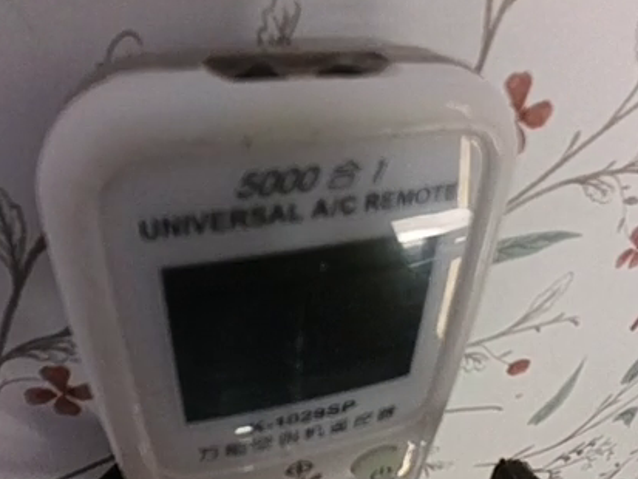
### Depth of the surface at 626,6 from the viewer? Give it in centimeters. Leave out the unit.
7.5

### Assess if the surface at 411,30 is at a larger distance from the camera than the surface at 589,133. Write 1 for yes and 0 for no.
0

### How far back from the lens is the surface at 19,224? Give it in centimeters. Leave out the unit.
6.1

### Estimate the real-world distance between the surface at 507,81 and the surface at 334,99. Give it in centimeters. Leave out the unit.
4.3

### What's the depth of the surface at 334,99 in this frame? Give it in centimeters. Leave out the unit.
4.4

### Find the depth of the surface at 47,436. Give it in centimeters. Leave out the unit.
8.2

